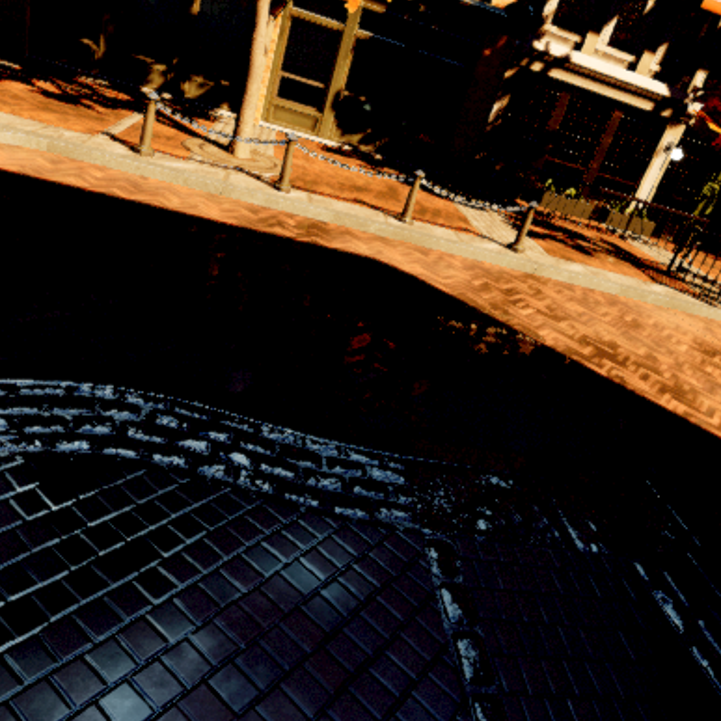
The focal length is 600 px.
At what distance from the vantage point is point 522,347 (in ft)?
21.6

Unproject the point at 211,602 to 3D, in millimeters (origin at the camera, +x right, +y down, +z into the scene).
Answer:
(-630, 1027, 2706)

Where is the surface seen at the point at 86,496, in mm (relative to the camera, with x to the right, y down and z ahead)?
(-1366, 667, 3155)

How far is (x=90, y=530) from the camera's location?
2.97 meters

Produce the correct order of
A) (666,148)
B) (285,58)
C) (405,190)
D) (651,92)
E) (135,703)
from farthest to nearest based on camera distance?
1. (666,148)
2. (651,92)
3. (285,58)
4. (405,190)
5. (135,703)

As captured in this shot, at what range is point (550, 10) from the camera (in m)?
13.4

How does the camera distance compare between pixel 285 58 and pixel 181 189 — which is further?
pixel 285 58

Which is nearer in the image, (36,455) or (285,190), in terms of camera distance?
(36,455)

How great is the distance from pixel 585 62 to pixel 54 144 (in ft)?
39.6

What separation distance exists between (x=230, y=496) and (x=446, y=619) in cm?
128

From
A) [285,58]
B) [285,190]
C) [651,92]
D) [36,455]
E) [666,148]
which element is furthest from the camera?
[666,148]

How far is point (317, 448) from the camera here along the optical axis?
12.4 ft

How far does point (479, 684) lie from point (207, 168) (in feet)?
26.4

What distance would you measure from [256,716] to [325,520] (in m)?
1.08

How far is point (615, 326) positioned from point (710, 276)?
682cm

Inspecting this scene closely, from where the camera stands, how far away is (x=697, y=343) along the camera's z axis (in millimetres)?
8640

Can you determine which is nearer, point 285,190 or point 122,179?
point 122,179

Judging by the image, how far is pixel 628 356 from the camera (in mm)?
7286

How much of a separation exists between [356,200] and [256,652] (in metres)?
8.35

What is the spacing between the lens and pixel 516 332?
6924 mm

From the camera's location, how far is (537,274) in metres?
9.48

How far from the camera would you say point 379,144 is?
1420 cm

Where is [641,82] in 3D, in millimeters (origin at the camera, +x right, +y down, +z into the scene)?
(7122, -7031, 14123)
